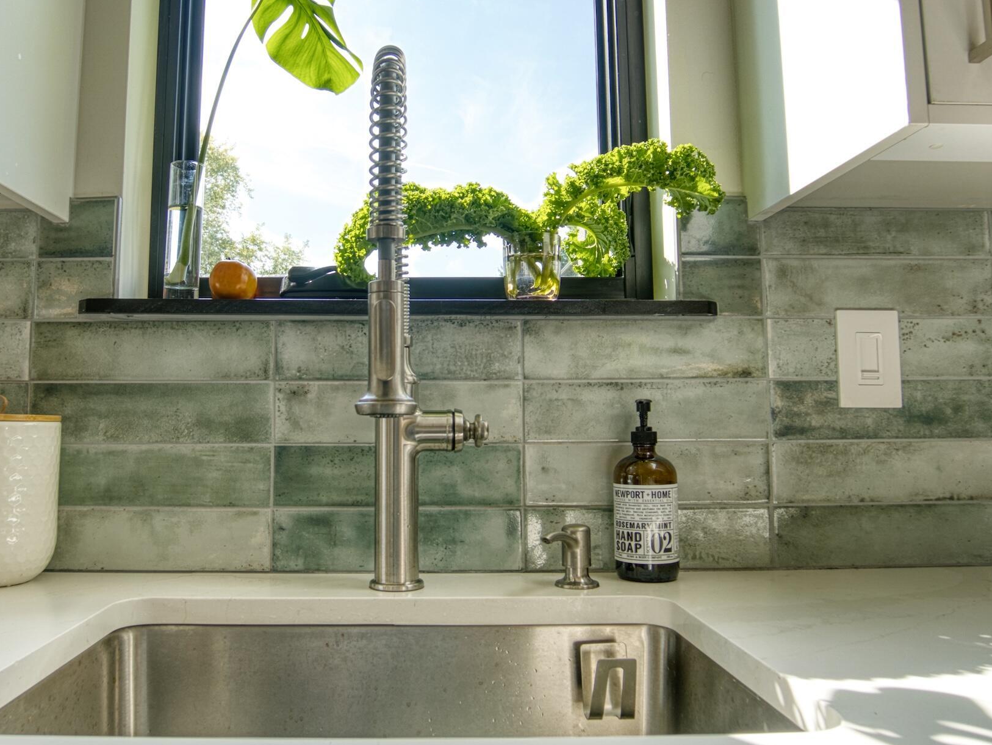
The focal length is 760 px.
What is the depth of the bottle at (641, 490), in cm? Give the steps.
Opposite edges: (642, 399), (648, 581)
Physical size ≈ 21.1 cm
Size in pixels = √((648 − 642)² + (581 − 399)²) = 182 px
Distance from the camera = focal length × physical size / size in pixels = 760 × 21.1 / 182 = 88.1 cm
